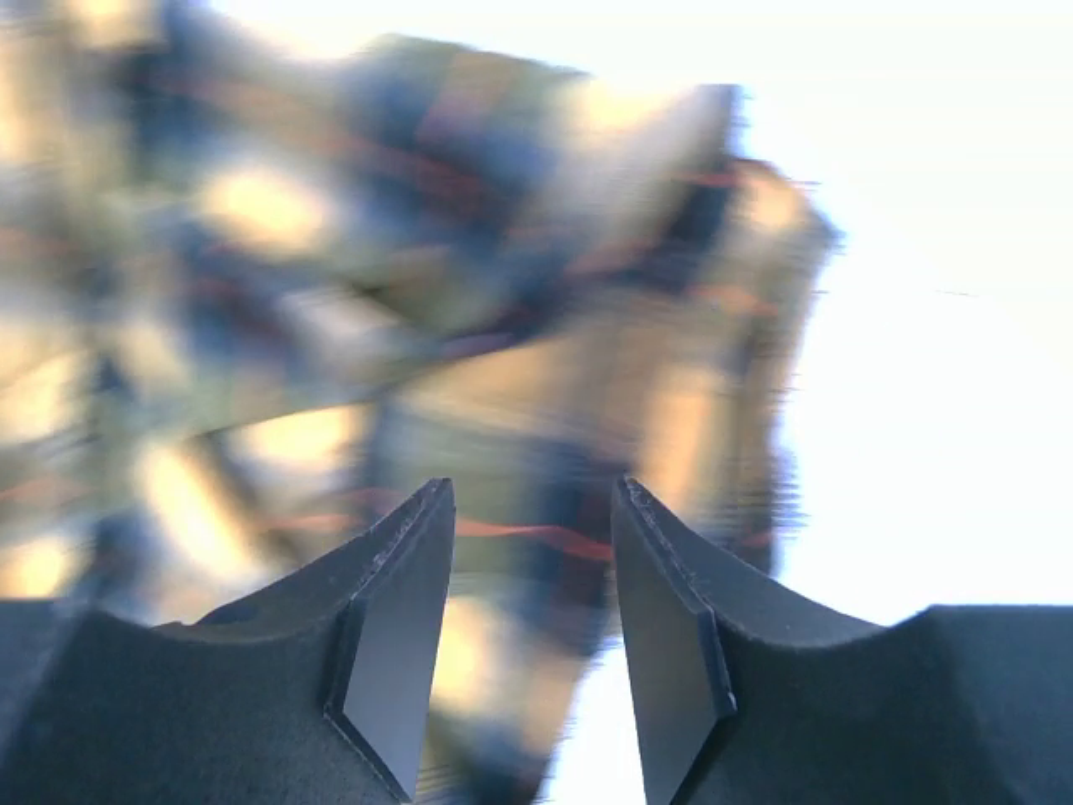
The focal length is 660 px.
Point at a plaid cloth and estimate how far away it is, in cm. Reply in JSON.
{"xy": [393, 264], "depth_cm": 24.1}
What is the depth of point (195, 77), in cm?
24.3
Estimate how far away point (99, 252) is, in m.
0.265
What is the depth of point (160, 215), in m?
0.257
